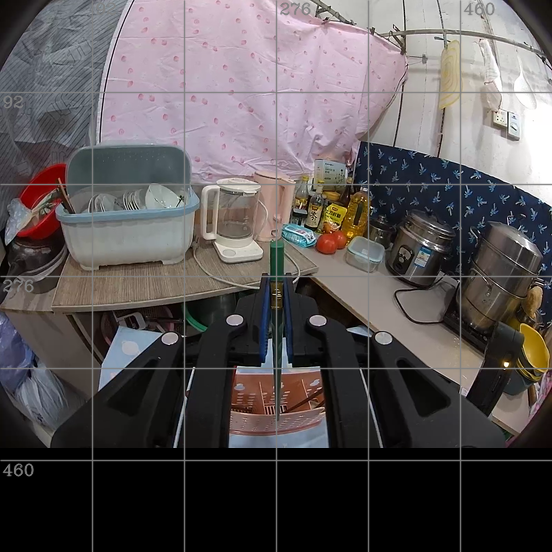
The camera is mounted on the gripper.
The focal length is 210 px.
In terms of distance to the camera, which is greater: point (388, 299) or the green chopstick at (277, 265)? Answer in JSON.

{"result": "point (388, 299)"}

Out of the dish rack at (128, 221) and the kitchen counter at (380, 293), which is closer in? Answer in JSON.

{"result": "dish rack"}

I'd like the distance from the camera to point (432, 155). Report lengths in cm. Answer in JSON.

{"result_cm": 77.2}

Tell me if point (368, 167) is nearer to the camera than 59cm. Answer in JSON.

{"result": false}

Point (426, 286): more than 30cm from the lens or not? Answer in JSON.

{"result": true}

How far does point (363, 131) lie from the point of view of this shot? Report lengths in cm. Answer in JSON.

{"result_cm": 106.5}

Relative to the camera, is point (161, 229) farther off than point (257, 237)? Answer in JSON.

{"result": false}

